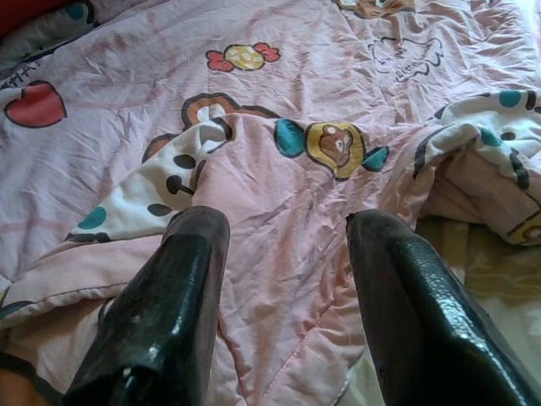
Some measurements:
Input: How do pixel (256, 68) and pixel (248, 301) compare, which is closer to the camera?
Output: Pixel (248, 301).
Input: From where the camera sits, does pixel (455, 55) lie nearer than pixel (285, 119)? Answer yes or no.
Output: no
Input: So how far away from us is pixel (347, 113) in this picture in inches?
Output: Pixel (347, 113) sits about 19.6 inches away.
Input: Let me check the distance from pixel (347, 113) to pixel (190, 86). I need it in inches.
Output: That's roughly 9.1 inches.
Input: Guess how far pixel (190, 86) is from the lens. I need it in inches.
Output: About 20.2 inches.
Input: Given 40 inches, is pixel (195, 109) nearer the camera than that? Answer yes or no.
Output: yes
